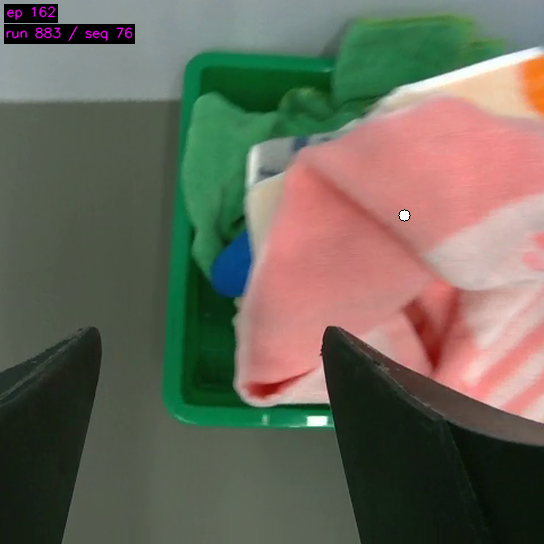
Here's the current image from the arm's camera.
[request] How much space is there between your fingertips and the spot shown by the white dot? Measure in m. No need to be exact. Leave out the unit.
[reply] 0.10
